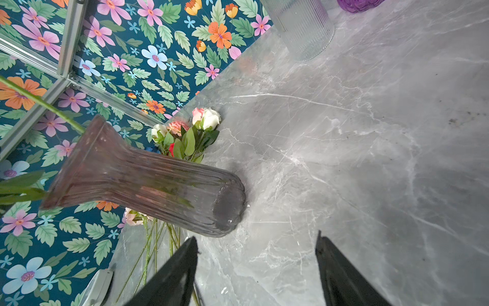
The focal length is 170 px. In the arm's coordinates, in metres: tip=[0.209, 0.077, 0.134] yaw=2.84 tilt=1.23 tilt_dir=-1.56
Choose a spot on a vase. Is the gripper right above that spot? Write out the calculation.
Vase: pixel (192, 194)
Spot straight below the gripper: (338, 262)
Error right in the image: about -0.140 m
Error up in the image: about 0.077 m
Image right, in the arm's axes = (cos(yaw), sin(yaw)) = (cos(2.84), sin(2.84)) = (-0.955, 0.297)
Image up, in the arm's axes = (-sin(yaw), cos(yaw)) = (-0.297, -0.955)
Move = error right * image right + error up * image up = -0.140 * (-0.955, 0.297) + 0.077 * (-0.297, -0.955) = (0.111, -0.115) m
Target = tip + move = (0.209, 0.077) + (0.111, -0.115) = (0.320, -0.038) m
Distance to move = sqrt(0.111^2 + (-0.115)^2) = 0.160 m
Lined up (within 0.02 m)? 0.160 >= 0.02, so no
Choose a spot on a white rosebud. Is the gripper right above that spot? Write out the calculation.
White rosebud: pixel (211, 118)
Spot straight below the gripper: (338, 262)
Error right in the image: about -0.213 m
Error up in the image: about 0.304 m
Image right, in the arm's axes = (cos(yaw), sin(yaw)) = (cos(2.84), sin(2.84)) = (-0.955, 0.297)
Image up, in the arm's axes = (-sin(yaw), cos(yaw)) = (-0.297, -0.955)
Move = error right * image right + error up * image up = -0.213 * (-0.955, 0.297) + 0.304 * (-0.297, -0.955) = (0.113, -0.354) m
Target = tip + move = (0.209, 0.077) + (0.113, -0.354) = (0.322, -0.277) m
Distance to move = sqrt(0.113^2 + (-0.354)^2) = 0.372 m
Lined up (within 0.02 m)? 0.372 >= 0.02, so no
